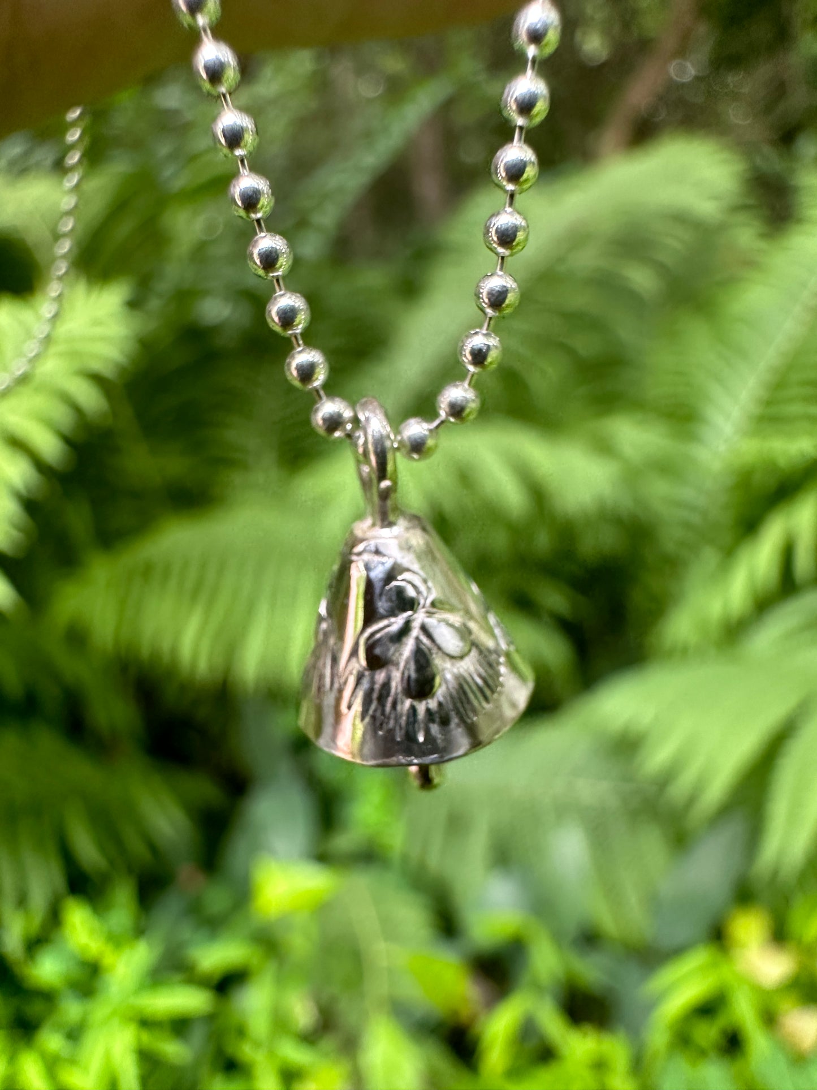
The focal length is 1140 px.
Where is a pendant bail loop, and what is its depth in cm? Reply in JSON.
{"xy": [377, 462], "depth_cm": 6.3}
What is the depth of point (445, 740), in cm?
6.3
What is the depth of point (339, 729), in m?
0.07
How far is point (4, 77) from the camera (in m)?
0.08
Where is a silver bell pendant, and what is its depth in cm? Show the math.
Pixel: (404, 640)
Edges: (365, 401), (430, 784)
Apparent size = √((430 − 365)² + (784 − 401)²) = 388 px
True size ≈ 2.2 cm
Distance = focal length × true size ÷ apparent size = 1140 × 2.2 ÷ 388 = 6.5 cm
